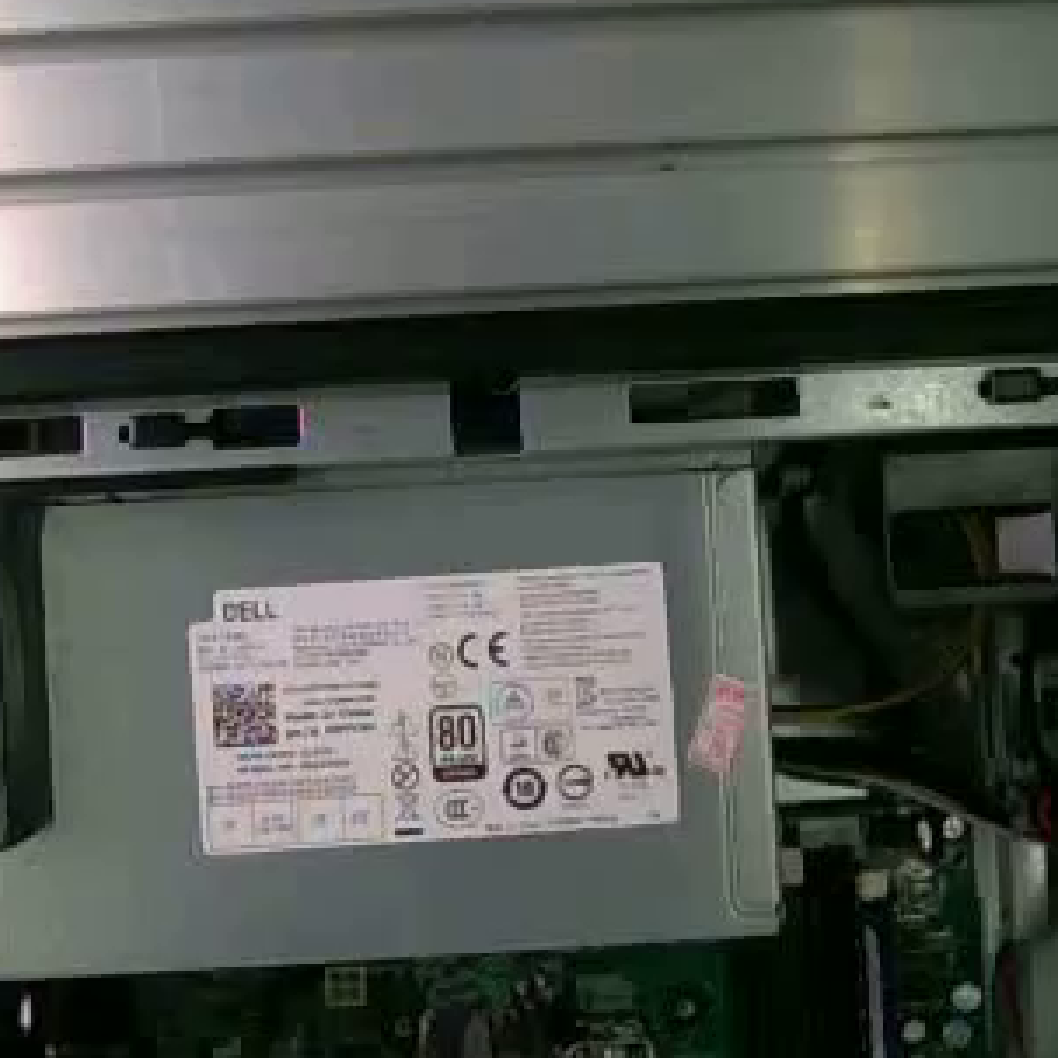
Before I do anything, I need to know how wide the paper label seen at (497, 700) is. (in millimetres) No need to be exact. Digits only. 42
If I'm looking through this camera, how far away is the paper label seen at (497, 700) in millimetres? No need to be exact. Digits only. 224
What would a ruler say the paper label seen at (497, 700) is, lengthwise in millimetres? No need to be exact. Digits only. 77
